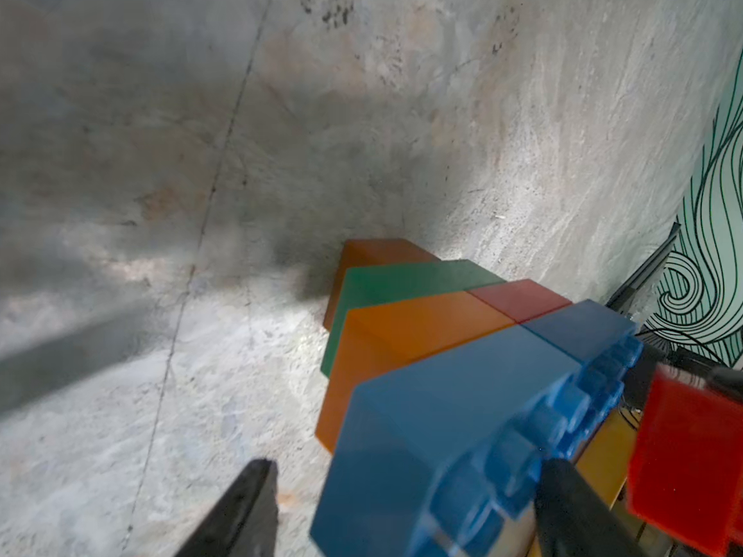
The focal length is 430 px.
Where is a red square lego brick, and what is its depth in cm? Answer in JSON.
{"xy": [704, 439], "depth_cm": 9.8}
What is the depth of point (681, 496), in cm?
9.8
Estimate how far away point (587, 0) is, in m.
0.205
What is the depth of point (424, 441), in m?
0.066
